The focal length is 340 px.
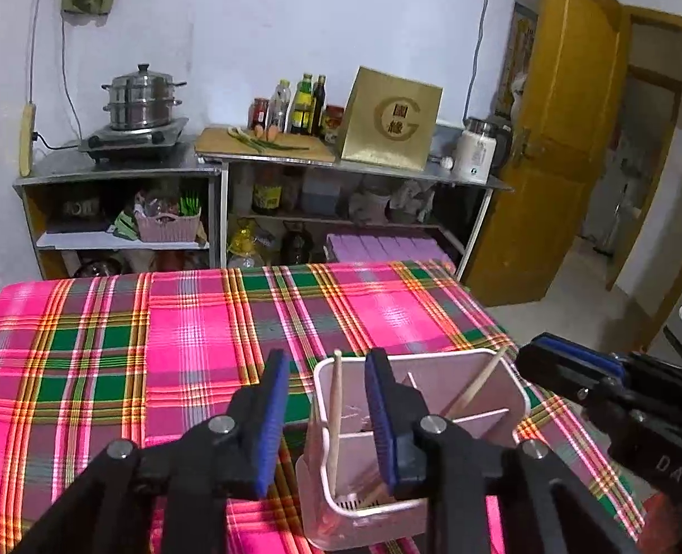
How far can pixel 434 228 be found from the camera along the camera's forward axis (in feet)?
5.301

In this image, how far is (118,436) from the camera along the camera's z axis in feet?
0.807

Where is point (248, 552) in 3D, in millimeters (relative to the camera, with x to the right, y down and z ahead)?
(-68, 216, 196)

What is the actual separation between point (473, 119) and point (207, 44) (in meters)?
1.060

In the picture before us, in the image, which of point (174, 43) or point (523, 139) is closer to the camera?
point (174, 43)

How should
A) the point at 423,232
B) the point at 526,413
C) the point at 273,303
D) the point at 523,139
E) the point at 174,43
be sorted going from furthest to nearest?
the point at 423,232
the point at 523,139
the point at 174,43
the point at 273,303
the point at 526,413

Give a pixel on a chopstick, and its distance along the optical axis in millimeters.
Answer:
(334, 416), 172 millimeters

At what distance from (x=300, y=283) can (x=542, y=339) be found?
15.45 inches

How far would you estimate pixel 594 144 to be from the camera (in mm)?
1365

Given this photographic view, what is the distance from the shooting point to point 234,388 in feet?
1.084

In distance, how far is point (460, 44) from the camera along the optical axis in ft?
4.153

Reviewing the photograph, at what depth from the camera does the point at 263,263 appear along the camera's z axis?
57.06 inches

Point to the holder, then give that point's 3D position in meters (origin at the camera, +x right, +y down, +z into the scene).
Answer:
(356, 453), at (0.011, 0.111, 0.197)

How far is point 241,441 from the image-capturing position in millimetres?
74

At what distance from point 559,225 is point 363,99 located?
4.440 ft

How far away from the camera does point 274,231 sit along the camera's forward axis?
4.938 feet

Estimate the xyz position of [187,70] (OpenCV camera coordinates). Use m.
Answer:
(-0.596, -0.815, 1.076)

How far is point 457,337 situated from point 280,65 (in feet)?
4.064

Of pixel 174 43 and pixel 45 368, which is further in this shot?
pixel 174 43
